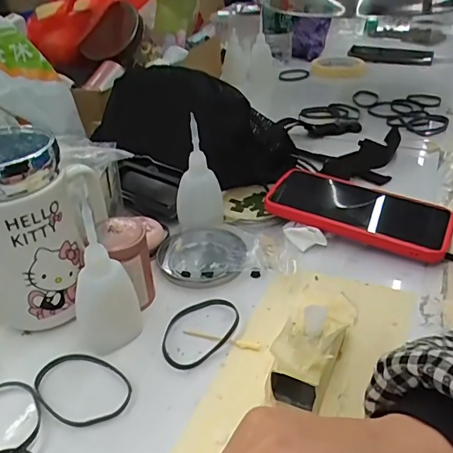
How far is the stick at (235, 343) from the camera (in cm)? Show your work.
Edges: (183, 333), (261, 348)
True span ≈ 5.8 cm
Span in the image = √((261 − 183)² + (348 − 333)²) = 79 px
Focal length ≈ 470 px
Distance = focal length × true span ÷ span in the image = 470 × 5.8 ÷ 79 = 34.5 cm
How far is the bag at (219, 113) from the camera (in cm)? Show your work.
Edges: (110, 93), (295, 163)
True span ≈ 23.2 cm
Span in the image = √((295 − 110)² + (163 − 93)²) = 198 px
Distance = focal length × true span ÷ span in the image = 470 × 23.2 ÷ 198 = 55.1 cm
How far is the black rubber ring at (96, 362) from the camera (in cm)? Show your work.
Edges: (34, 390), (131, 390)
True span ≈ 6.4 cm
Span in the image = 131 − 34 = 97 px
Distance = focal length × true span ÷ span in the image = 470 × 6.4 ÷ 97 = 31.0 cm
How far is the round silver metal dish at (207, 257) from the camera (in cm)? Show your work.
Edges: (156, 263), (247, 249)
True span ≈ 8.2 cm
Span in the image = √((247 − 156)² + (263 − 249)²) = 92 px
Distance = focal length × true span ÷ span in the image = 470 × 8.2 ÷ 92 = 41.9 cm
